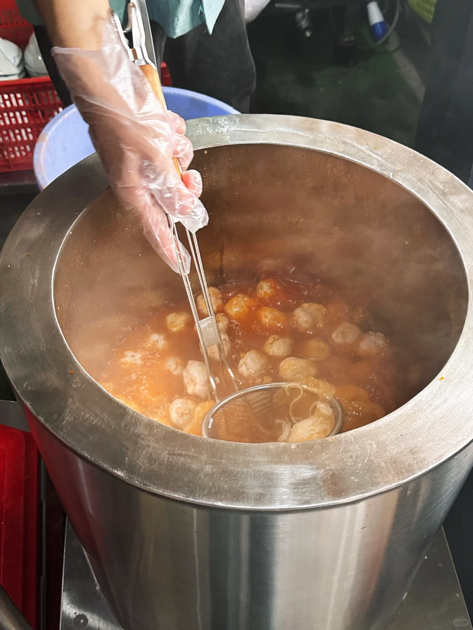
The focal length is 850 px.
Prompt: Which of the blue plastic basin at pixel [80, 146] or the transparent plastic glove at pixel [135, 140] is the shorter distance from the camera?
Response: the transparent plastic glove

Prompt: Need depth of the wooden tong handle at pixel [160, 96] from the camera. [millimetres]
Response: about 845 mm

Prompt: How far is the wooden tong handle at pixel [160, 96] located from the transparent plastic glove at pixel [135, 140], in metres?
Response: about 0.057 m

